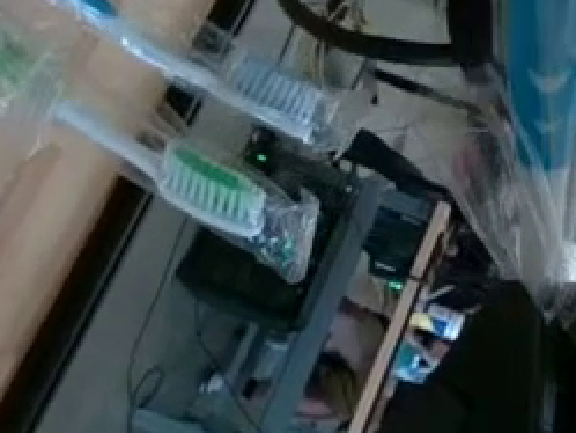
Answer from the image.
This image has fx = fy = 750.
Operator: What is the distance between the camera and the spot at x=232, y=223?
A: 8.0 inches
B: 3.8 inches
C: 16.6 inches
D: 34.6 inches
Robot: A
Operator: The spot at x=197, y=415 closer than 60 inches to the lens?
A: No
B: Yes
Robot: A
Operator: depth of the spot at x=89, y=114
A: 8.7 inches
B: 6.1 inches
C: 4.3 inches
Robot: A
Operator: Does the camera see the spot at x=146, y=207 from a shorter distance than the spot at x=496, y=3?
A: No
B: Yes
Robot: A
Operator: From the camera, how far is the spot at x=322, y=320?
A: 72.5 inches
B: 48.0 inches
C: 109.3 inches
Robot: C
Operator: What's the camera depth reading for the spot at x=167, y=408?
A: 124.7 inches
B: 81.7 inches
Robot: A
